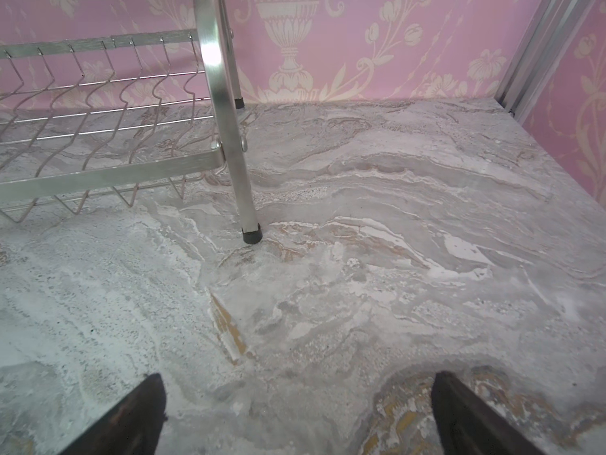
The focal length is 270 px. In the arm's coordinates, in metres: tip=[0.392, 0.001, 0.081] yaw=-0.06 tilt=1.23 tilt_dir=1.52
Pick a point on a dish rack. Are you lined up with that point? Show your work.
Dish rack: pixel (8, 153)
Going straight down, the gripper lands at: (298, 430)
Error right in the image ≈ -0.340 m
Error up in the image ≈ 0.260 m
Image right, in the arm's axes = (cos(yaw), sin(yaw)) = (cos(-0.06), sin(-0.06)) = (0.998, -0.060)
Image up, in the arm's axes = (-sin(yaw), cos(yaw)) = (0.060, 0.998)
Move = error right × image right + error up × image up = -0.340 × (0.998, -0.060) + 0.260 × (0.060, 0.998) = (-0.324, 0.280) m
Target = tip + move = (0.392, 0.001) + (-0.324, 0.280) = (0.068, 0.281) m
Distance to move = √((-0.324)² + 0.280²) = 0.428 m
Lined up (within 0.02 m)? 0.428 ≥ 0.02, so no
